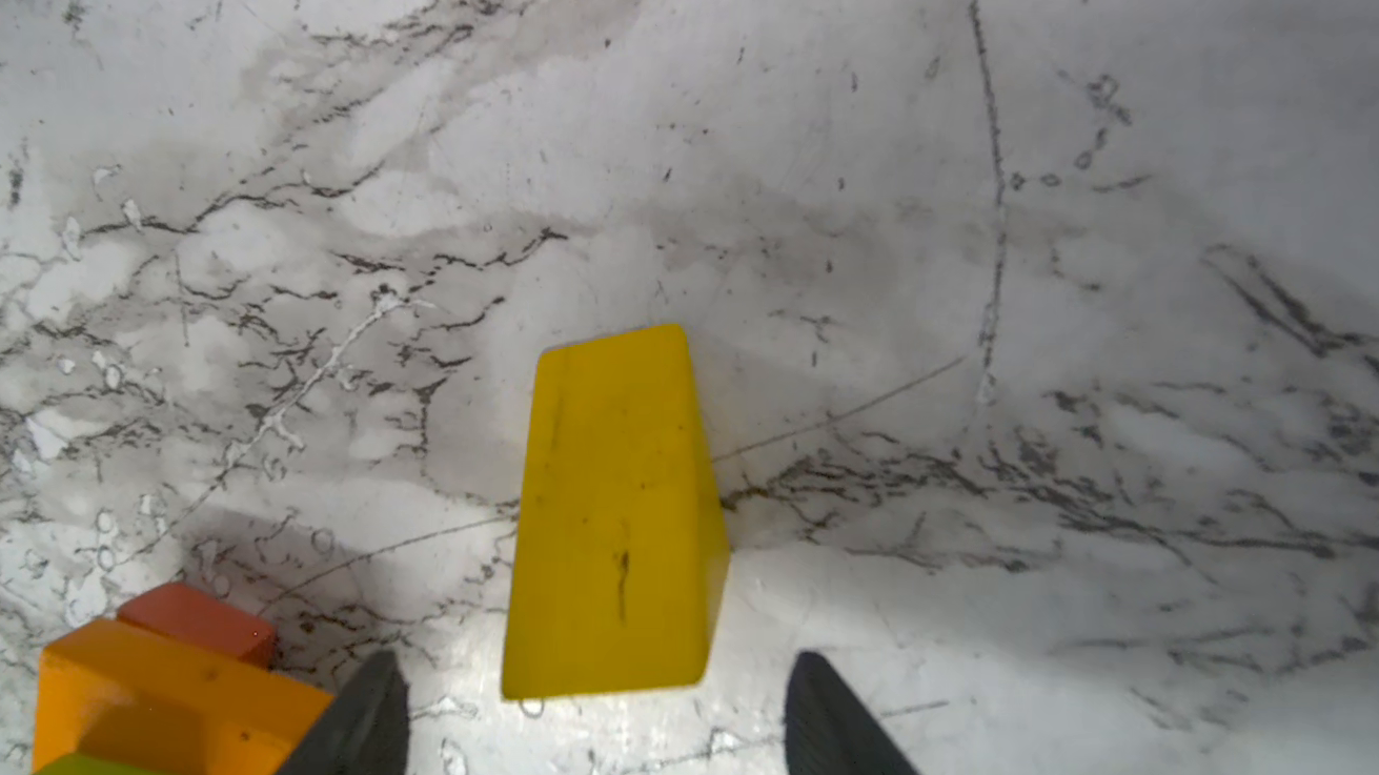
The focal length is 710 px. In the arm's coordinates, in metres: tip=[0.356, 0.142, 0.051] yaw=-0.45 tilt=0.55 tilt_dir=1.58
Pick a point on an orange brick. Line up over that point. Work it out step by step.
Orange brick: at (165, 701)
Where the gripper would land: (592, 696)
Error right in the image ≈ -0.082 m
Error up in the image ≈ -0.016 m
Image right, in the arm's axes = (cos(yaw), sin(yaw)) = (cos(-0.45), sin(-0.45)) = (0.900, -0.435)
Image up, in the arm's axes = (-sin(yaw), cos(yaw)) = (0.435, 0.900)
Move = error right × image right + error up × image up = -0.082 × (0.900, -0.435) + (-0.016) × (0.435, 0.900) = (-0.081, 0.021) m
New position = tip + move = (0.356, 0.142) + (-0.081, 0.021) = (0.275, 0.163) m
Distance to move = √((-0.081)² + 0.021²) = 0.084 m
Lined up before moving (within 0.02 m)? 0.084 ≥ 0.02, so no
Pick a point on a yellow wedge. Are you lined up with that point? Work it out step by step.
Yellow wedge: at (620, 517)
Where the gripper would land: (592, 696)
Error right in the image ≈ 0.001 m
Error up in the image ≈ 0.019 m
Image right, in the arm's axes = (cos(yaw), sin(yaw)) = (cos(-0.45), sin(-0.45)) = (0.900, -0.435)
Image up, in the arm's axes = (-sin(yaw), cos(yaw)) = (0.435, 0.900)
Move = error right × image right + error up × image up = 0.001 × (0.900, -0.435) + 0.019 × (0.435, 0.900) = (0.009, 0.017) m
New position = tip + move = (0.356, 0.142) + (0.009, 0.017) = (0.365, 0.159) m
Distance to move = √(0.009² + 0.017²) = 0.019 m
Lined up (within 0.02 m)? 0.019 < 0.02, so yes
